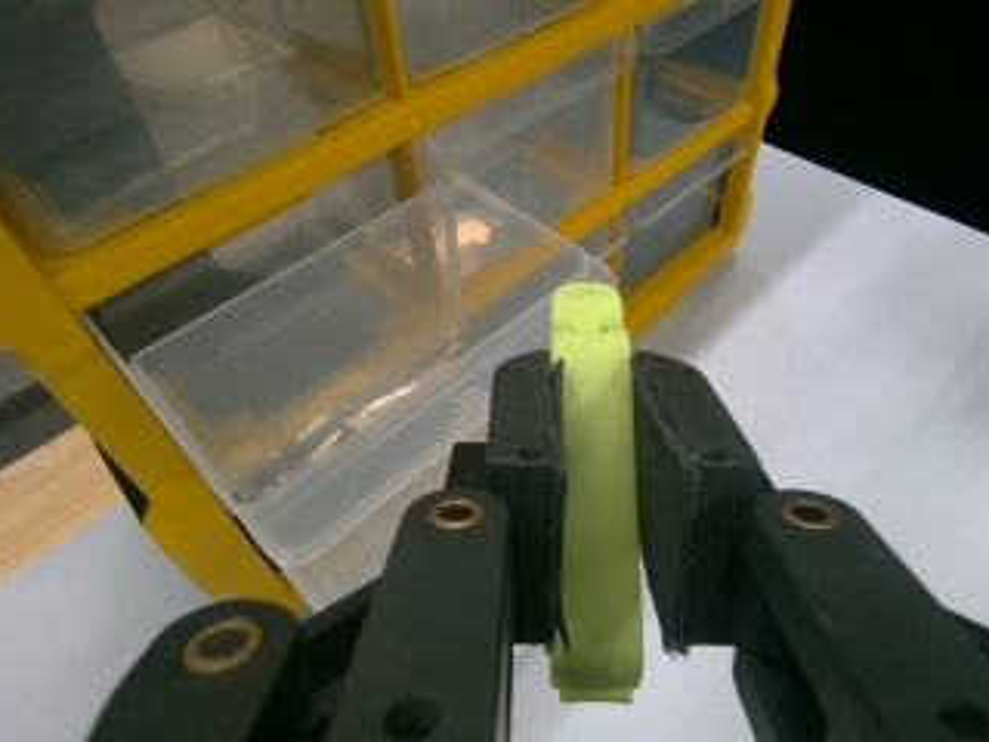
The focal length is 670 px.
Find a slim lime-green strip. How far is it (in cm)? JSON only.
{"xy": [598, 666], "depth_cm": 8.2}
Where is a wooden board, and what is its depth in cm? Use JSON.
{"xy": [13, 517], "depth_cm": 40.0}
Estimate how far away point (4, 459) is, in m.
1.182
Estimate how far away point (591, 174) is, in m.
0.329
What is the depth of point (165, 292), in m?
0.204
